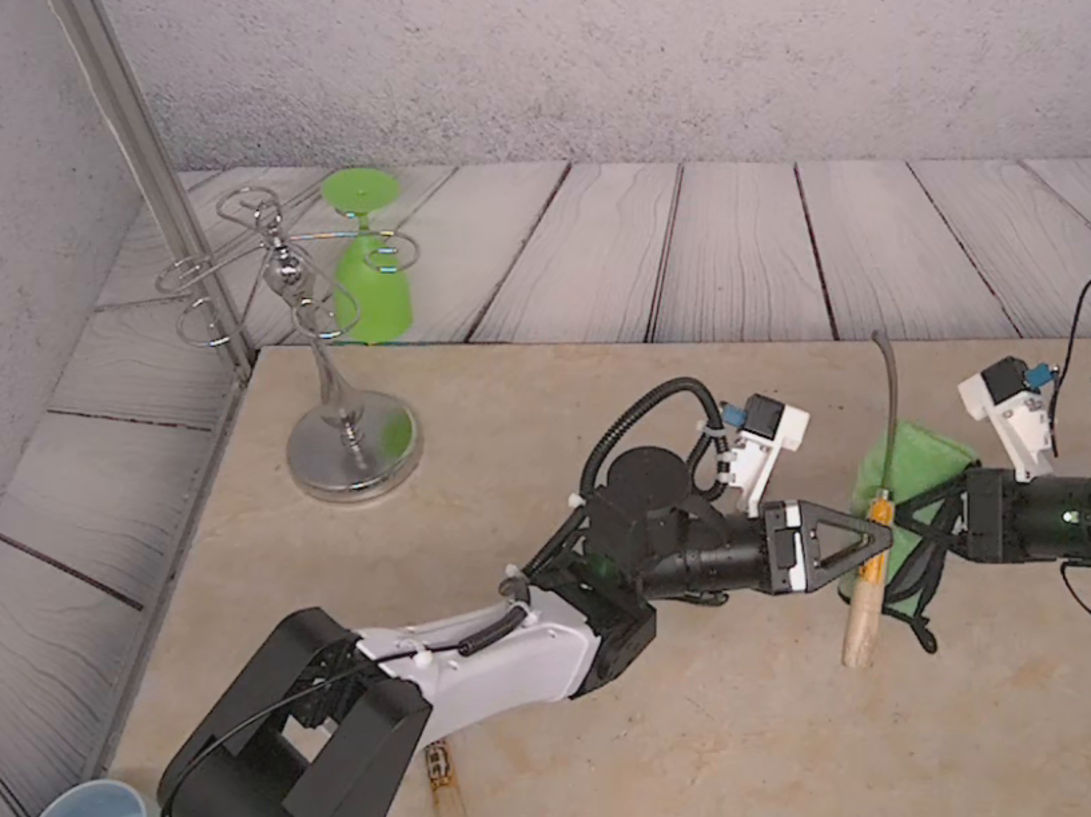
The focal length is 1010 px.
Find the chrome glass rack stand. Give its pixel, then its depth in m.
(361, 449), 1.135 m
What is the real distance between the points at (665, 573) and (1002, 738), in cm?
40.8
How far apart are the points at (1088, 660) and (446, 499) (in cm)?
67.2
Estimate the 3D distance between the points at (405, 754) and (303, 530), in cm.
64.3
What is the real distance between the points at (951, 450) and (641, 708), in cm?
38.7
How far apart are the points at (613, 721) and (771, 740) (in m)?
0.146
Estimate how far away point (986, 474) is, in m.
0.693
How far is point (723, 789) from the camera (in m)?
0.889
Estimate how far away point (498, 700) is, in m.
0.591
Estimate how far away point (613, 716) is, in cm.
93.6
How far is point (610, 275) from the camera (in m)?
1.190
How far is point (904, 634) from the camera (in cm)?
77.0
